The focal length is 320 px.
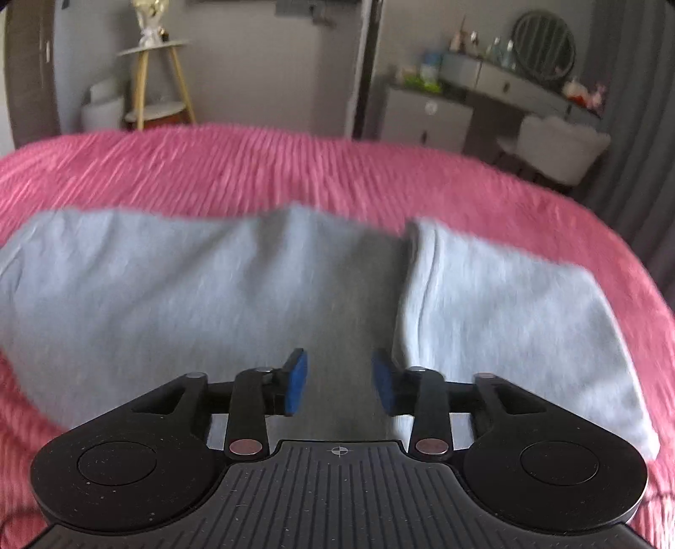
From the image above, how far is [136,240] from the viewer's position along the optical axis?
0.246 metres

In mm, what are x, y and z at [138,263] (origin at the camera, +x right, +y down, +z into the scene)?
(-177, -14, 236)

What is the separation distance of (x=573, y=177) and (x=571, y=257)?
3.627 feet

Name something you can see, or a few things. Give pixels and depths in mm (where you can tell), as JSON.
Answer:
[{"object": "yellow-legged side table", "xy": [141, 88], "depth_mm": 1181}, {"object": "white chair", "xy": [557, 144], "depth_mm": 995}, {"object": "pink ribbed bedspread", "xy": [295, 169], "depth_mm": 411}, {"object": "round mirror", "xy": [544, 47]}]

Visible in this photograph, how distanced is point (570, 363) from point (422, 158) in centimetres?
41.6

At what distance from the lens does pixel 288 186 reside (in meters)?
0.383

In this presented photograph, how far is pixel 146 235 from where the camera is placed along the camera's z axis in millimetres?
252

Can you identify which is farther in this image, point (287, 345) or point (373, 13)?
point (373, 13)

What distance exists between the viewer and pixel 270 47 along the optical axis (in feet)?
4.463

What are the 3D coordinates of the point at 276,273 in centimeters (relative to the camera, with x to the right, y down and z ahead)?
(-5.1, -0.5, 25.1)

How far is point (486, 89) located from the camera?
1.085m

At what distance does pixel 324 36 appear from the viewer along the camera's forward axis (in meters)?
1.312

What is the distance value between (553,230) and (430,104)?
1.004 meters

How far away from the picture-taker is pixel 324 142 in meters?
0.531

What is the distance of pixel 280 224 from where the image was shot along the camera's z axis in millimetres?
276

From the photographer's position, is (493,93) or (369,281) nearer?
(369,281)

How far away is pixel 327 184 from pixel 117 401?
1.123ft

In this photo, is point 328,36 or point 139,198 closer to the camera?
point 139,198
